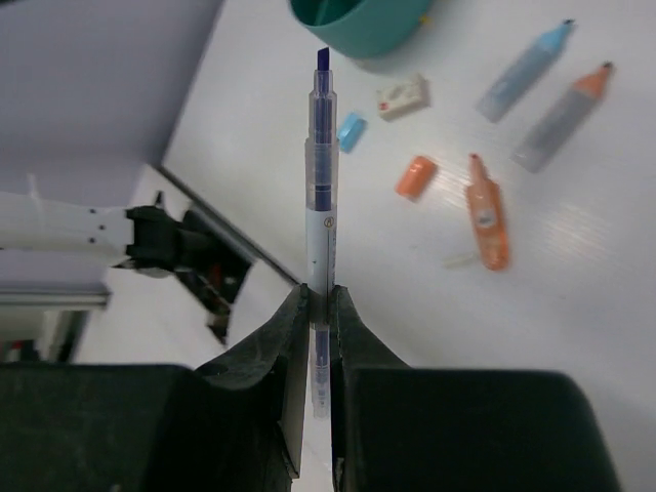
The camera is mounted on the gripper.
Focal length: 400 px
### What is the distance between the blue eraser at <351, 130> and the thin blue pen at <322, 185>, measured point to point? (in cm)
approx 37.2 cm

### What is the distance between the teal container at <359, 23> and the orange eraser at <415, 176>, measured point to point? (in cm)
approx 16.3 cm

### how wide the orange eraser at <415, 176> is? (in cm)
About 2.9 cm.

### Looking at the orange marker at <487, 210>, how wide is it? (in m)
Roughly 0.028 m.

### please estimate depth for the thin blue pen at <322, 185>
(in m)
It's roughly 0.122 m from the lens.

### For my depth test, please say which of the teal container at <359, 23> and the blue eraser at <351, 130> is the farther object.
The blue eraser lies farther out.

